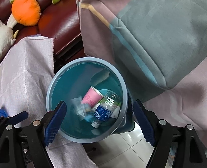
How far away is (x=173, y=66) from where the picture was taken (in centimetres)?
10.1

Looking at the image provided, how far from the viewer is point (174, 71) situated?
10.1 centimetres

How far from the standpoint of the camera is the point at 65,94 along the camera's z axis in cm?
35.9

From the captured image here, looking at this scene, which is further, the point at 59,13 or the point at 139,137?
the point at 139,137

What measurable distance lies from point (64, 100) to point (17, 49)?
327 mm

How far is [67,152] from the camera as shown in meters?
0.23

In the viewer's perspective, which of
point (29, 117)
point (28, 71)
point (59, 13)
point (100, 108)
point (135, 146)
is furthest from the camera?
point (135, 146)

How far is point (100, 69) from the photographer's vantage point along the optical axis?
31.2cm

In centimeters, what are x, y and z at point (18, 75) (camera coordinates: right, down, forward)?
(-29.5, -2.1, 27.2)

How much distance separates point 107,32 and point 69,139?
27.3 centimetres

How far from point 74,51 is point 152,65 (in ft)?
1.73

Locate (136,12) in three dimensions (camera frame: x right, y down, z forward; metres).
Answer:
(0.053, -0.110, 0.128)

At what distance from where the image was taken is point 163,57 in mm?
113

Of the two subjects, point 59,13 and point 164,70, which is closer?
point 164,70

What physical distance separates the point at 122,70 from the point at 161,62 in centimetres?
16.4

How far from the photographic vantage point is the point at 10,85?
0.880 feet

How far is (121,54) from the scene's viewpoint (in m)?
0.21
